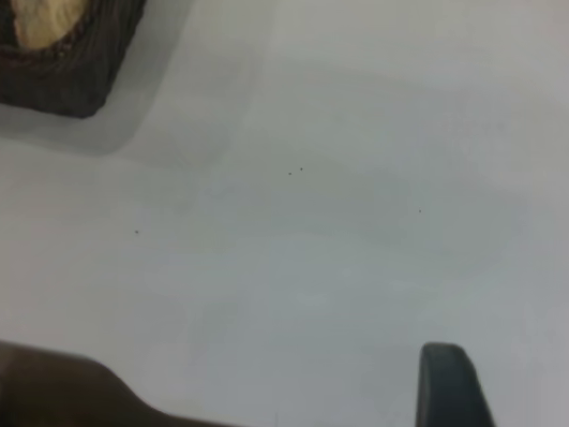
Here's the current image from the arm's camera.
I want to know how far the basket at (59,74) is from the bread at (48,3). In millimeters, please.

~65 mm

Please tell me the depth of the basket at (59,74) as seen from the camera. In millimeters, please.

~389 mm

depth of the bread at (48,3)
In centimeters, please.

~42.4 cm

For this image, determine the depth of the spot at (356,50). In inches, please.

~19.8 in

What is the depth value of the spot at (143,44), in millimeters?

~506 mm

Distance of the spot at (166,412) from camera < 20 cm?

no

